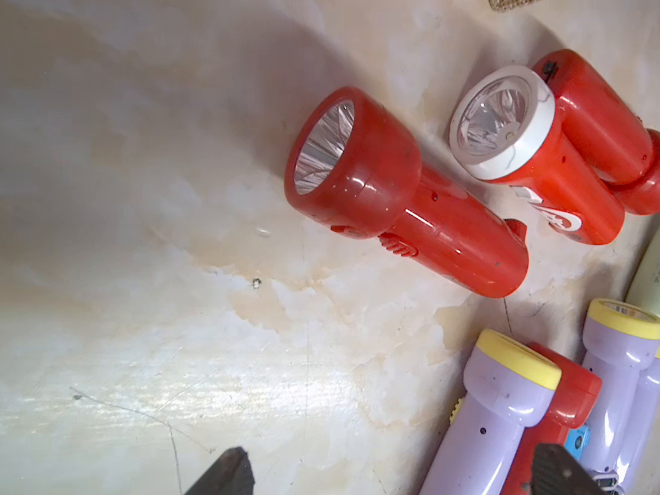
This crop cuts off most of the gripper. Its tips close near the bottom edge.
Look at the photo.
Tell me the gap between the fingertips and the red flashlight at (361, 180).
around 3.0 inches
